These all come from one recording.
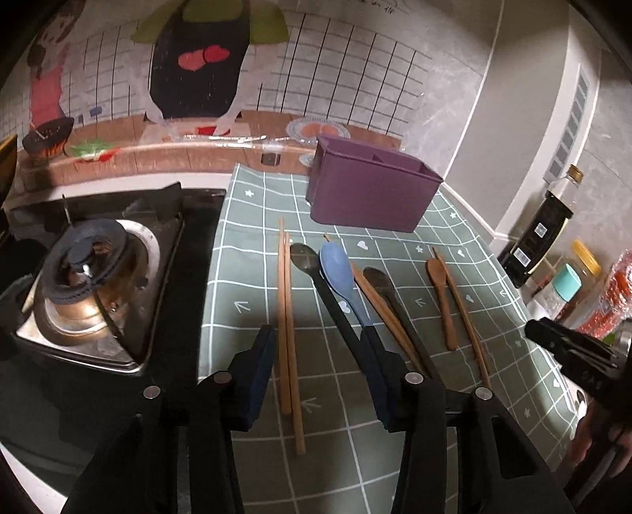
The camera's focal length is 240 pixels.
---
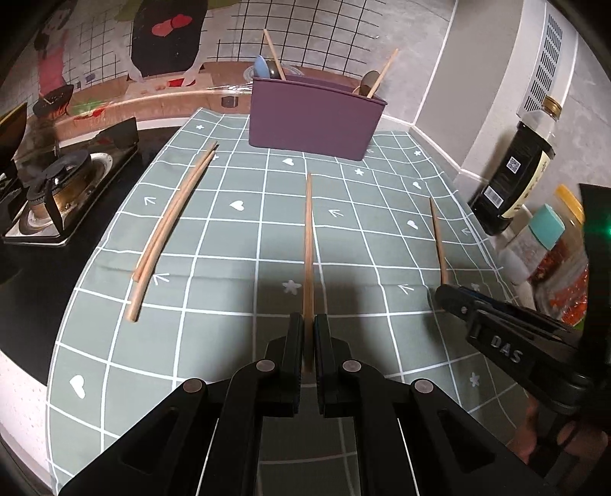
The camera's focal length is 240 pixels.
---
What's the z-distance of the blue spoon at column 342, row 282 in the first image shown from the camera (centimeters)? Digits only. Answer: 25.5
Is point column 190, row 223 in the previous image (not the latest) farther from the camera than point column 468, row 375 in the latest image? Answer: Yep.
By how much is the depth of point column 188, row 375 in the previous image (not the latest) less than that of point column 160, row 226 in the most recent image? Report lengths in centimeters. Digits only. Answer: 2.7
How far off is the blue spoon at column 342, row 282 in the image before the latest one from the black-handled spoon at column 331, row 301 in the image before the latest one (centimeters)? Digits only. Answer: 2.5
